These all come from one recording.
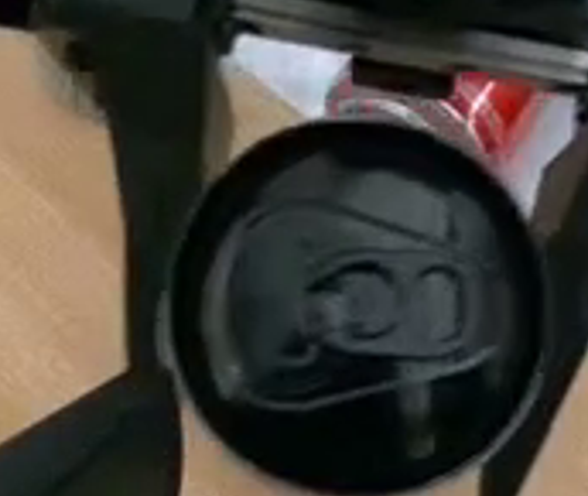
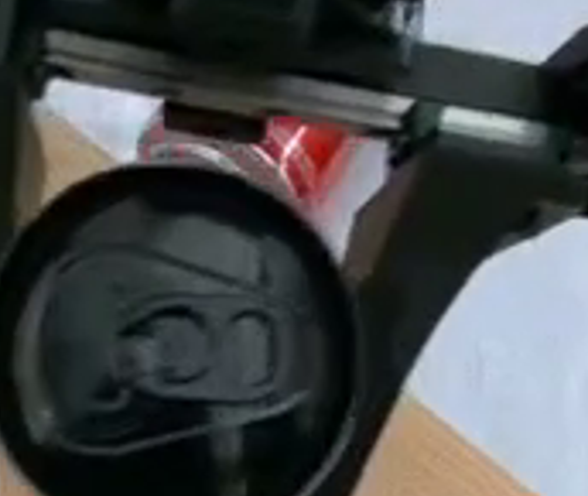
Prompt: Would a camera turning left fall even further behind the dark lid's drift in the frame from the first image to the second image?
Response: no

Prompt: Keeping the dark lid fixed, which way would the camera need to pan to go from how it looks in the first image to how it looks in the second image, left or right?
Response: right

